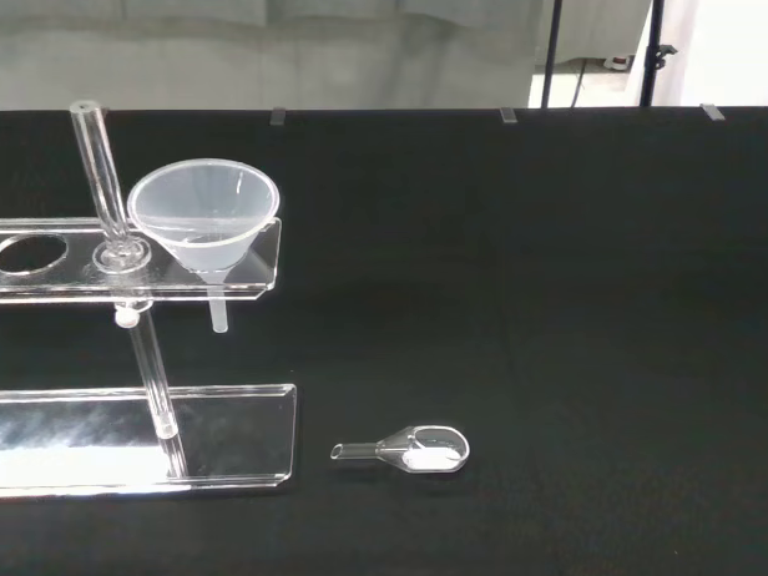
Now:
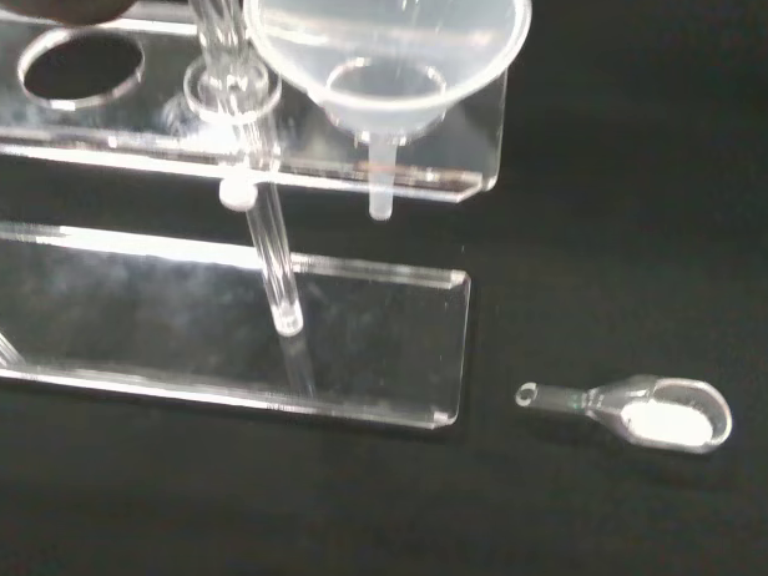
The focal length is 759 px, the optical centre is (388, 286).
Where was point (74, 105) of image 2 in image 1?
[27, 273]
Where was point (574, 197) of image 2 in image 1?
[366, 331]
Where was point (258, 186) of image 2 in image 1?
[140, 314]
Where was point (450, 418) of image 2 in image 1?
[286, 475]
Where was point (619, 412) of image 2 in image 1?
[399, 454]
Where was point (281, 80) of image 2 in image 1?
[150, 248]
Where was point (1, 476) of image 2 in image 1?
out of view
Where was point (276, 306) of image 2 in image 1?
[156, 415]
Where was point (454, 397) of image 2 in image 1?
[288, 462]
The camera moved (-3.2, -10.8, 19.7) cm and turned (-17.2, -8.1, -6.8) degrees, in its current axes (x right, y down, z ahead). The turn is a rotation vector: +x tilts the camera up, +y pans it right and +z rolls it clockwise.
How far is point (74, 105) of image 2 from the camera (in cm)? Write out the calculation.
Match in image 1: (27, 273)
Lens distortion: small
Corrected for the turn = (27, 273) rotated by (17.2, 8.1, 6.8) degrees = (152, 7)
Disparity in y = 7 - 105 = -98 px
Pixels from centre = 7 - 286 = -279 px
Depth = (focal length · move down - pixels from centre · move ahead) / disparity = (759 · (-10.8) - (-279) · 19.7) / (-98) = (-8197.2 - (-5496.3)) / (-98) = -2700.9 / (-98) = 27.6 cm
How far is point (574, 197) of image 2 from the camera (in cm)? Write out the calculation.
Match in image 1: (366, 331)
Lens distortion: small
Corrected for the turn = (366, 331) rotated by (17.2, 8.1, 6.8) degrees = (484, 103)
Disparity in y = 103 - 197 = -94 px
Pixels from centre = 103 - 286 = -183 px
Depth = (focal length · move down - pixels from centre · move ahead) / disparity = (759 · (-10.8) - (-183) · 19.7) / (-94) = (-8197.2 - (-3605.1)) / (-94) = -4592.1 / (-94) = 48.9 cm
